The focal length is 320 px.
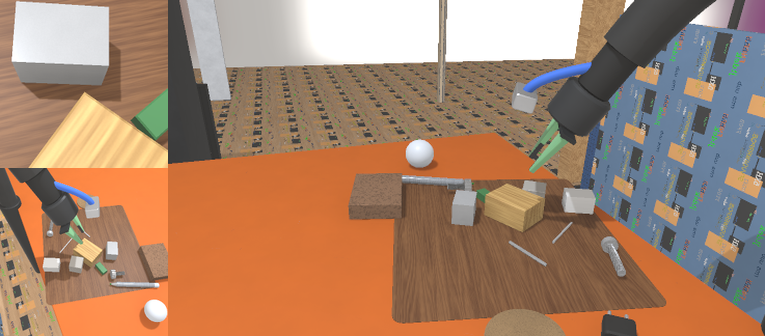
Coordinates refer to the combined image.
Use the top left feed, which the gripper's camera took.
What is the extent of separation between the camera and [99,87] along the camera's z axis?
20.0cm

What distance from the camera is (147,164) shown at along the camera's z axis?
0.15m

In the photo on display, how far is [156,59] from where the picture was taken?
0.682ft

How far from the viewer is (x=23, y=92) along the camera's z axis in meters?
0.20

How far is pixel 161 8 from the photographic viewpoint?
219 mm

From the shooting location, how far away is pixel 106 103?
0.648 feet

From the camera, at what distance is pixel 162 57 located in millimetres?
209
